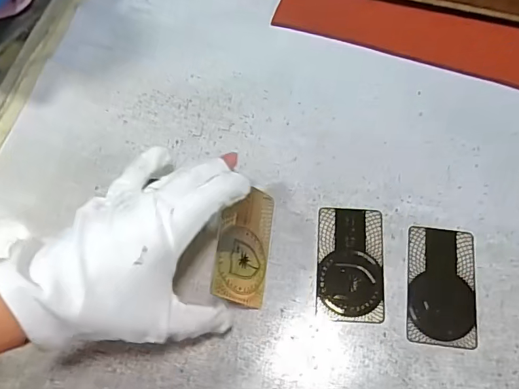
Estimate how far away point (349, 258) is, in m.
0.325
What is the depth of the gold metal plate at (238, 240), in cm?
31.5
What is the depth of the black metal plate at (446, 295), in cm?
32.1
